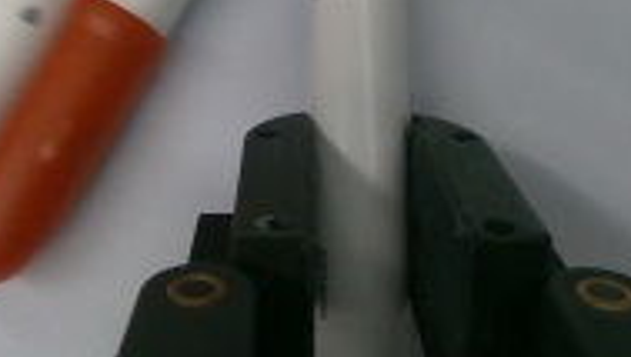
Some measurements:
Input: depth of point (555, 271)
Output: 0.075 metres.
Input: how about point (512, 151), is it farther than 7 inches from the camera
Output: No.
